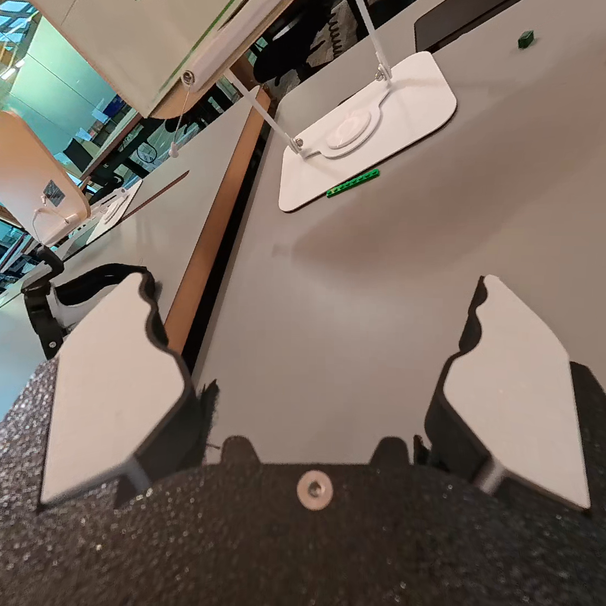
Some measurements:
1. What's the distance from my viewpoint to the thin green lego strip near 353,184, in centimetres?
31.6 centimetres
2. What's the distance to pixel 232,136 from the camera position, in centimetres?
50.6 centimetres
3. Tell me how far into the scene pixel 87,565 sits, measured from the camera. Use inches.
1.8 inches
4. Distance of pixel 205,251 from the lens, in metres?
0.394 metres
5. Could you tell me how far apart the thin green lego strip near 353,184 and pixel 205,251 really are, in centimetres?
20.8 centimetres
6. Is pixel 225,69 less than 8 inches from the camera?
no
